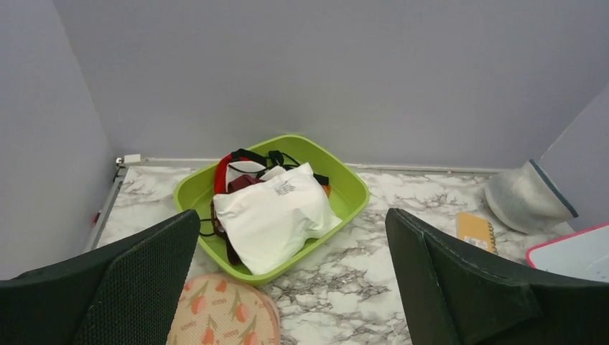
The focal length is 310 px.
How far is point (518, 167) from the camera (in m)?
0.962
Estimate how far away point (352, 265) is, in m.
0.625
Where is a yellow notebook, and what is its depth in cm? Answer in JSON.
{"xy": [475, 229], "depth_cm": 73.2}
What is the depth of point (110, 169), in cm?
73.0
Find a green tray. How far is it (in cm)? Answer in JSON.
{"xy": [193, 193], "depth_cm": 63.5}
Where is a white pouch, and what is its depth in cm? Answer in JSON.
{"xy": [276, 213], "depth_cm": 58.0}
